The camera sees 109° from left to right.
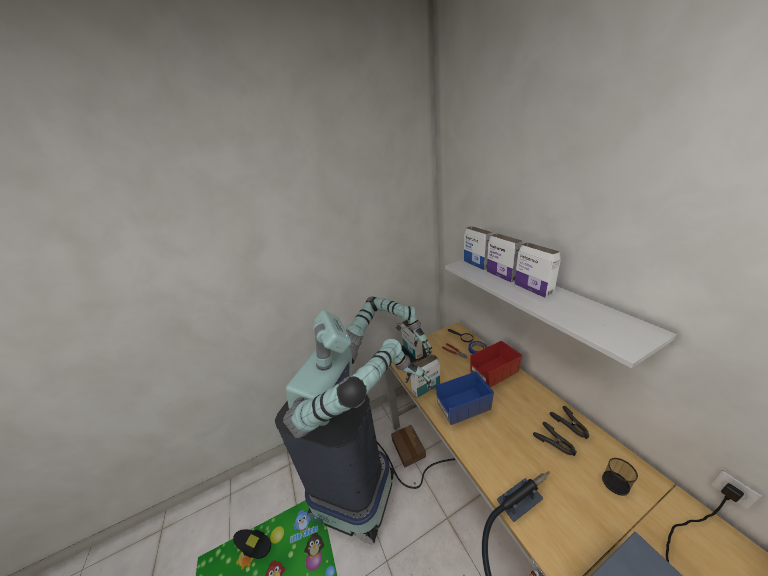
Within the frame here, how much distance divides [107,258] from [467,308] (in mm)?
1926

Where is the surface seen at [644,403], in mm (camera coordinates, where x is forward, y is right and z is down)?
(1035, 983, 436)

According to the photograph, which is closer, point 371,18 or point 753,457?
point 753,457

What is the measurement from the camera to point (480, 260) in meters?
1.427

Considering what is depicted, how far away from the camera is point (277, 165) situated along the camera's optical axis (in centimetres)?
134.5

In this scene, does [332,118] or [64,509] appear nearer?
[332,118]

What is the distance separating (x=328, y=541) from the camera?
1.578 meters

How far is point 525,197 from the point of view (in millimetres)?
1224

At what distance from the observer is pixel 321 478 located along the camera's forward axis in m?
1.400

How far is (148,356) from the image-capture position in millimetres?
1424

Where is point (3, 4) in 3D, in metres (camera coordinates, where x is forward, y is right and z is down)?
(0.857, -1.190, -0.886)

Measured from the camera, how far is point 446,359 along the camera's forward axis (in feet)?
5.574

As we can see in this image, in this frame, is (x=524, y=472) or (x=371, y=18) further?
(x=371, y=18)

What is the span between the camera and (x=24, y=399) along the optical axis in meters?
1.267

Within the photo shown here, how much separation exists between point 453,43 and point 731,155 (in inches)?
46.82

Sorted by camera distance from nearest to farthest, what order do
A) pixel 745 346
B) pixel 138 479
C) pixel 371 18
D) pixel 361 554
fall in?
pixel 745 346 → pixel 371 18 → pixel 361 554 → pixel 138 479

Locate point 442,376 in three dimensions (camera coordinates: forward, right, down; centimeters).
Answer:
(158.5, 33.8, 51.2)

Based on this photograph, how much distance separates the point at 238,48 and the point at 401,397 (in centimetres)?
243.6

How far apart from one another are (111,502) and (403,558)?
1.756m

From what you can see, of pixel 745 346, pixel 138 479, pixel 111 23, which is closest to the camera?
pixel 745 346

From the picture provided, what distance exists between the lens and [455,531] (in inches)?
61.13

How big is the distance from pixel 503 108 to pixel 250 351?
182.4 cm

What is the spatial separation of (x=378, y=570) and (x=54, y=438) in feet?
5.874
